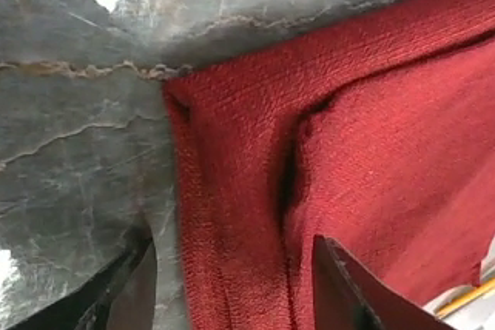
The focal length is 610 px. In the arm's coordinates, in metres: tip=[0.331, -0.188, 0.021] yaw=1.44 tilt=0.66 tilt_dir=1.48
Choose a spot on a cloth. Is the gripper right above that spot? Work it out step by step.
Cloth: pixel (389, 130)
Going straight down, the gripper lands at: (229, 250)
Gap right in the picture ~ 0.059 m
Gap up in the picture ~ 0.004 m
Picture right, in the arm's axes = (cos(yaw), sin(yaw)) = (cos(1.44), sin(1.44)) = (0.130, 0.991)
Picture up, in the arm's axes = (-sin(yaw), cos(yaw)) = (-0.991, 0.130)
Move = gap right * picture right + gap up * picture up = 0.059 * (0.130, 0.991) + 0.004 * (-0.991, 0.130) = (0.004, 0.059) m
Goal = tip + move = (0.331, -0.188) + (0.004, 0.059) = (0.335, -0.129) m
Length of the move = sqrt(0.004**2 + 0.059**2) = 0.059 m
Lined up (within 0.02 m)? 0.059 >= 0.02, so no
